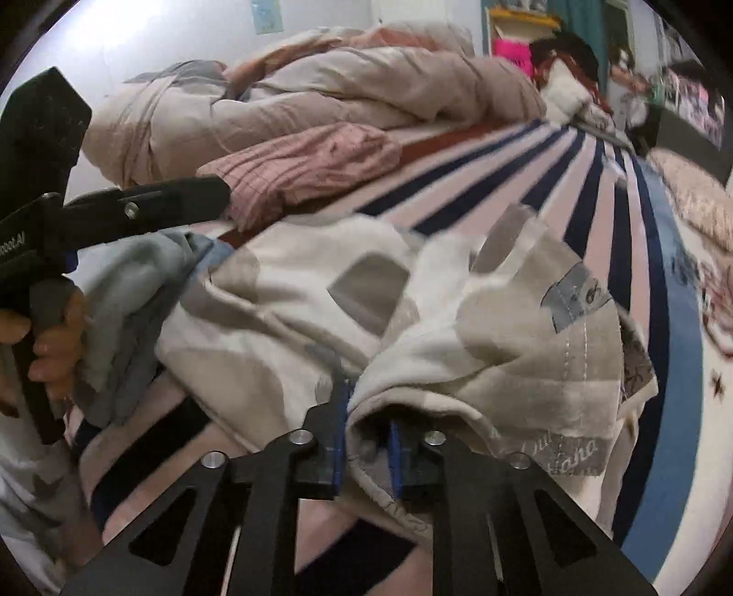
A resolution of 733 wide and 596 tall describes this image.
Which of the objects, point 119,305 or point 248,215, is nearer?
point 119,305

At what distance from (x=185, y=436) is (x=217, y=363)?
0.061 metres

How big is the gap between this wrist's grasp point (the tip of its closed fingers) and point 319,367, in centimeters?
2.9

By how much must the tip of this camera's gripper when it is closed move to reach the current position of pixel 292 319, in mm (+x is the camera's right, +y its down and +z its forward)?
(-39, -32, 27)

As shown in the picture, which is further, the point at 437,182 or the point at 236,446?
the point at 437,182

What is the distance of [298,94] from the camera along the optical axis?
1.382 ft

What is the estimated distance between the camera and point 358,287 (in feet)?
0.562

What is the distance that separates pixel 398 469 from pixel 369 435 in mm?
33

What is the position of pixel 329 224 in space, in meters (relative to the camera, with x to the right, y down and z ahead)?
(-0.021, -0.062, 0.194)

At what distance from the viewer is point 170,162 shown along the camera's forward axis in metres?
0.382

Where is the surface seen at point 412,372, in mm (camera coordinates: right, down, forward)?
(18, 21, 95)

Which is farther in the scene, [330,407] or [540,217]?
[540,217]

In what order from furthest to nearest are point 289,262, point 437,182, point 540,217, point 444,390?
point 437,182, point 540,217, point 289,262, point 444,390

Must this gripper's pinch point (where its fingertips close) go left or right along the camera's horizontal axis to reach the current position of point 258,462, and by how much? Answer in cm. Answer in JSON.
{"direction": "left", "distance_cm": 2.9}

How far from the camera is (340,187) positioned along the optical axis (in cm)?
32.4

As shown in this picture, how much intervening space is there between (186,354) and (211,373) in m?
0.026

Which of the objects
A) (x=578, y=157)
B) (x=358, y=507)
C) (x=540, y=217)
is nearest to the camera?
(x=358, y=507)

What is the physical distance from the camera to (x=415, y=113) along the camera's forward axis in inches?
19.95

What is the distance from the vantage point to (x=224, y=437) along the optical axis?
15.2 centimetres

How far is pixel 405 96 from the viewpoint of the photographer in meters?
0.460

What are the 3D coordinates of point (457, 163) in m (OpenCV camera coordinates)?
(0.157, -0.237, 0.387)

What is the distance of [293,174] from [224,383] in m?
0.240

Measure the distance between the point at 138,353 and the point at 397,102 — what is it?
61.8 cm

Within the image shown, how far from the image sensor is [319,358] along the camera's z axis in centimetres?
14.7

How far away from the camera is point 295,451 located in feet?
0.231

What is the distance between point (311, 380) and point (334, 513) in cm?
7.4

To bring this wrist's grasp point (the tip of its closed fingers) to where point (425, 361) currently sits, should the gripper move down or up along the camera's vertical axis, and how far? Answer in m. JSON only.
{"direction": "up", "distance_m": 0.019}
